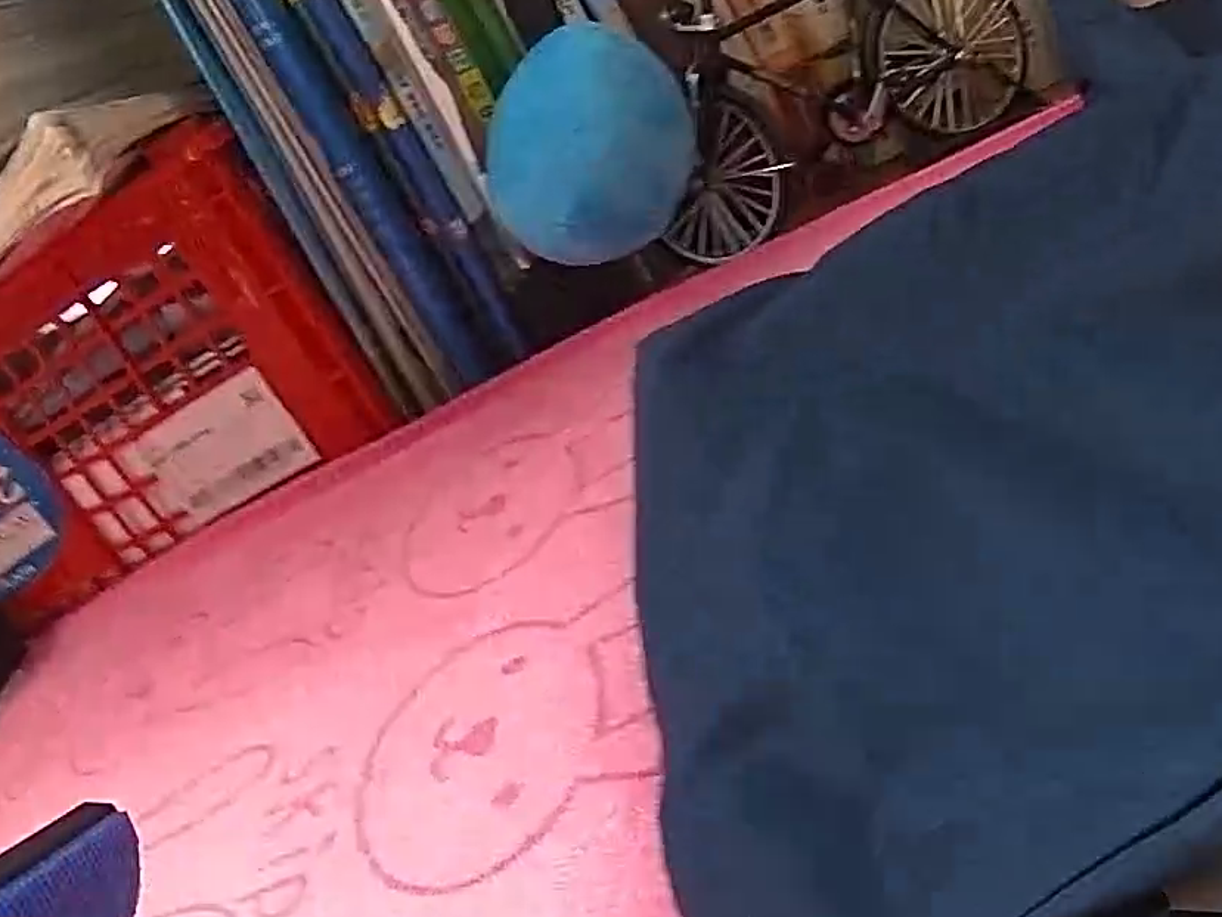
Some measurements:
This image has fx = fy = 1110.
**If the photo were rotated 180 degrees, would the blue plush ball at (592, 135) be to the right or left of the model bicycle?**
right

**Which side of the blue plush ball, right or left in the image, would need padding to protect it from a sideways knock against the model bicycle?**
right

